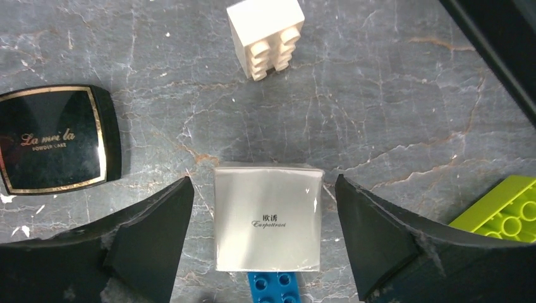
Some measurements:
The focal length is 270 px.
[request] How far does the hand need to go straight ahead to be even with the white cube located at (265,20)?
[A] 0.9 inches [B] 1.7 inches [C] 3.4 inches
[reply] B
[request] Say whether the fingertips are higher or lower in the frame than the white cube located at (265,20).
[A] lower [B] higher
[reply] A
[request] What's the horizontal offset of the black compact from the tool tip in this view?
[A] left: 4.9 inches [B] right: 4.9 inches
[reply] A
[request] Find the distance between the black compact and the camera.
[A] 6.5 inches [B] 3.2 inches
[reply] A
